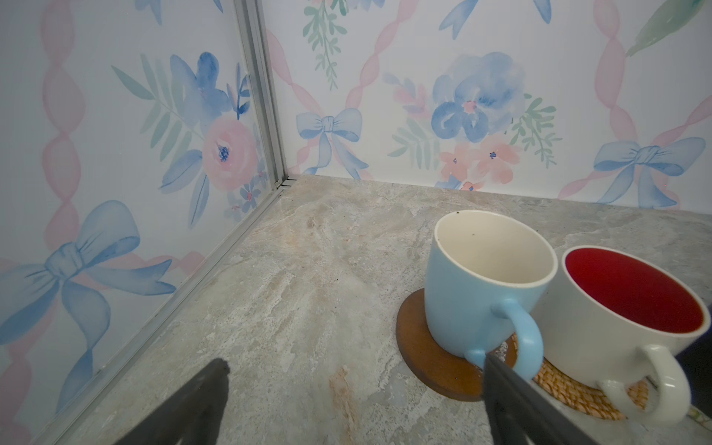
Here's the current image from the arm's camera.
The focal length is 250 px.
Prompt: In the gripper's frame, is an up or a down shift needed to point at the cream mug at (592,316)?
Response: Down

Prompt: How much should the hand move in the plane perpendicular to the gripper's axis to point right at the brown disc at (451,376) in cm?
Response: Right: 8.8cm and down: 11.4cm

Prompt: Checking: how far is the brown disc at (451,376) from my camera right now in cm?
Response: About 21.4cm

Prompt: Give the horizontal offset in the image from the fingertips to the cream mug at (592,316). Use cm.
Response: Right: 17.9cm

